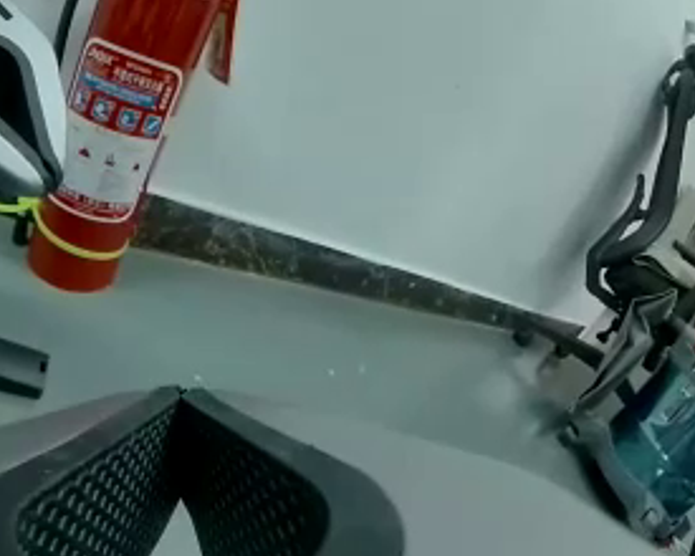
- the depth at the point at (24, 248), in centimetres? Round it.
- Estimated at 39cm.
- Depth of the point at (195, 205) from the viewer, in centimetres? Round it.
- About 57cm.
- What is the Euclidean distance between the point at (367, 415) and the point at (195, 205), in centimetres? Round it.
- Close to 43cm.
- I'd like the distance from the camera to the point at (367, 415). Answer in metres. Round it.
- Looks like 0.63m.
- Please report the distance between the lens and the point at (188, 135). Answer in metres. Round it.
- Roughly 0.49m from the viewpoint.
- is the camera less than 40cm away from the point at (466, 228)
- No
